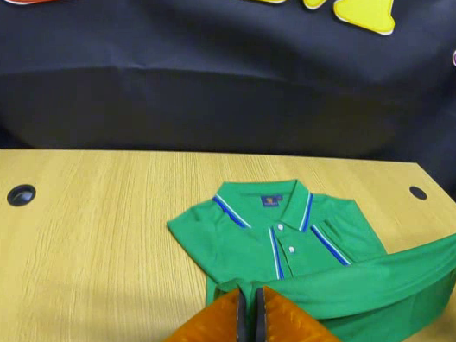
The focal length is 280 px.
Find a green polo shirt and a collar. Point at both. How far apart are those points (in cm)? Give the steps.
Green polo shirt: at (277, 236), depth ≈ 38.6 cm
Collar: at (235, 197), depth ≈ 42.9 cm
Offset in the image plane ≈ 8.7 cm
Depth offset = 42.9 - 38.6 = 4.3 cm
Distance = √(offset in the image plane² + depth offset²) = √(8.7² + 4.3²) = 9.7 cm
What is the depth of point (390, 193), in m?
0.558
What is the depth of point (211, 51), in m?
0.394
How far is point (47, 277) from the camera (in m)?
0.240
